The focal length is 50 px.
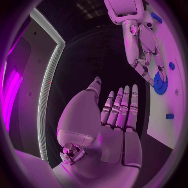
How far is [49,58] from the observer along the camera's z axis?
1.017m

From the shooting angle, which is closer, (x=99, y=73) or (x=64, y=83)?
(x=99, y=73)

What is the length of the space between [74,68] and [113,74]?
1.930ft

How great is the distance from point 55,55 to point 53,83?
0.731 meters

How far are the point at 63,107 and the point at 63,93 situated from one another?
0.172m

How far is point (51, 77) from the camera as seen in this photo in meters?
1.066

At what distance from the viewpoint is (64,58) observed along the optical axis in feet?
3.460

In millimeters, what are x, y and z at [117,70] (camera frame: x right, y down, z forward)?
(221, -181, 468)

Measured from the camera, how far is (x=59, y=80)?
2.888 ft

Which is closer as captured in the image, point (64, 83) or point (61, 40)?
point (64, 83)

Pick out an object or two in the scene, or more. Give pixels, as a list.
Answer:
- gear [159,82]

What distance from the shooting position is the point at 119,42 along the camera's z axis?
0.525 metres

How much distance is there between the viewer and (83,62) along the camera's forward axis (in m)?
0.693

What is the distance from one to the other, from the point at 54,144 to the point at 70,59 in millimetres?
1265

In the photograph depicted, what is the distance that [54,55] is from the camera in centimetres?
111.2

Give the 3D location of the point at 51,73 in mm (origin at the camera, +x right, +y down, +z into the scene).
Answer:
(-1104, -424, 1066)

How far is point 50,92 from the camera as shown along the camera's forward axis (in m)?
0.978

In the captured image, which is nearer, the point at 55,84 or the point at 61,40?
the point at 55,84
